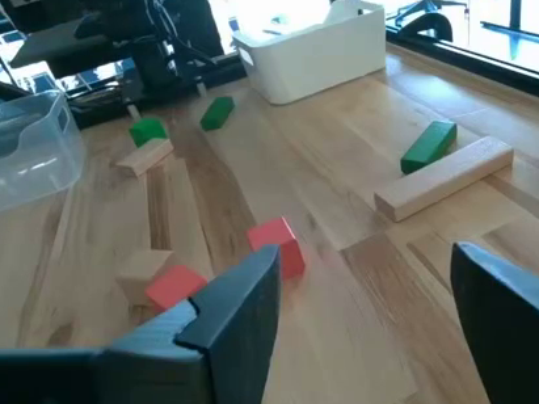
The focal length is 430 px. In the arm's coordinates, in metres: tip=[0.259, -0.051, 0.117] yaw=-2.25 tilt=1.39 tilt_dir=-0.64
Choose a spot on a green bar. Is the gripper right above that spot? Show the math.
Green bar: pixel (429, 144)
Where the gripper would land: below the picture
Offset right in the picture ≈ 0.056 m
Offset up in the picture ≈ 0.261 m
Picture right, in the arm's axes = (cos(yaw), sin(yaw)) = (cos(-2.25), sin(-2.25)) = (-0.628, -0.778)
Picture up, in the arm's axes = (-sin(yaw), cos(yaw)) = (0.778, -0.628)
Move = offset right × picture right + offset up × picture up = 0.056 × (-0.628, -0.778) + 0.261 × (0.778, -0.628) = (0.168, -0.207) m
Goal = tip + move = (0.259, -0.051) + (0.168, -0.207) = (0.427, -0.258) m
Distance to move = √(0.168² + (-0.207)²) = 0.267 m
Lined up (within 0.02 m)? 0.267 ≥ 0.02, so no
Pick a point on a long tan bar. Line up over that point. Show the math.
Long tan bar: pixel (443, 176)
Where the gripper would land: below the picture
Offset right in the picture ≈ 0.058 m
Offset up in the picture ≈ 0.210 m
Picture right, in the arm's axes = (cos(yaw), sin(yaw)) = (cos(-2.25), sin(-2.25)) = (-0.628, -0.778)
Picture up, in the arm's axes = (-sin(yaw), cos(yaw)) = (0.778, -0.628)
Move = offset right × picture right + offset up × picture up = 0.058 × (-0.628, -0.778) + 0.210 × (0.778, -0.628) = (0.127, -0.177) m
Goal = tip + move = (0.259, -0.051) + (0.127, -0.177) = (0.386, -0.228) m
Distance to move = √(0.127² + (-0.177)²) = 0.218 m
Lined up to begin with (within 0.02 m)? 0.218 ≥ 0.02, so no
